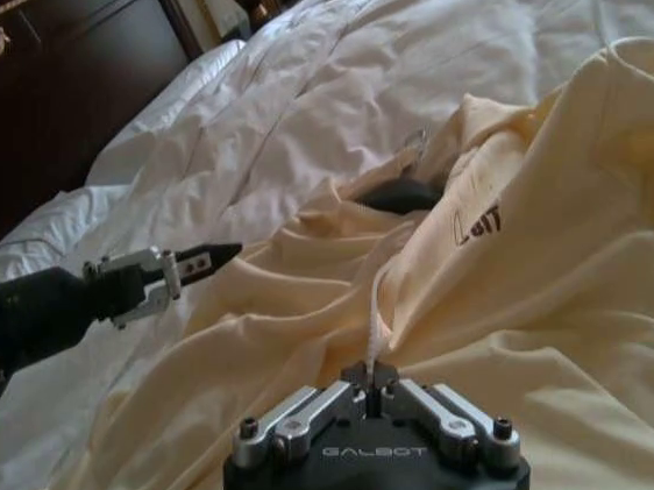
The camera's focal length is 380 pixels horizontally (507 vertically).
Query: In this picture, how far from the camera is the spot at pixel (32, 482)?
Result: Close to 47.8 centimetres.
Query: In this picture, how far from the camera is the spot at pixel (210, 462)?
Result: Close to 35.5 centimetres.
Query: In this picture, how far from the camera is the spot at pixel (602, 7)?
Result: Close to 50.6 centimetres.
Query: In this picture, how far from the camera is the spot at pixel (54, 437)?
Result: Close to 51.3 centimetres.
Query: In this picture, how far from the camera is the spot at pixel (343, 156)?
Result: Close to 64.9 centimetres.
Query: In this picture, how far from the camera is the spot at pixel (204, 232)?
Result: Close to 71.6 centimetres.
